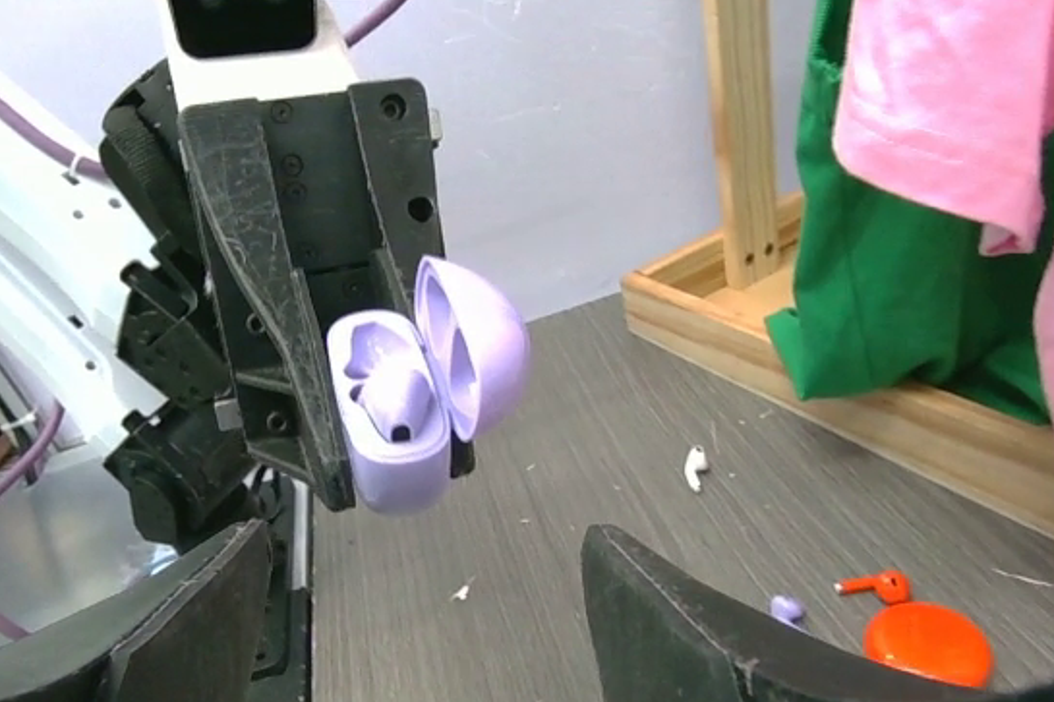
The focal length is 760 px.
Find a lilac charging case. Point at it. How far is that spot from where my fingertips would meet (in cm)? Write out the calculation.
Where the fingertips would meet: at (423, 538), depth ≈ 14.9 cm
Lilac charging case: at (434, 380), depth ≈ 15.6 cm
Ahead = object depth − fingertip depth = 15.6 − 14.9 = 0.7 cm
Right of the fingertips ≈ 0.2 cm
Down from the fingertips ≈ -3.2 cm
Straight-line distance = √(ahead² + right² + down²) = √(0.7² + 0.2² + (-3.2)²) = 3.3 cm
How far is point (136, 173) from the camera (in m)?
0.299
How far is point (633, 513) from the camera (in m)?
0.484
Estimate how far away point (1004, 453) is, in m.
0.382
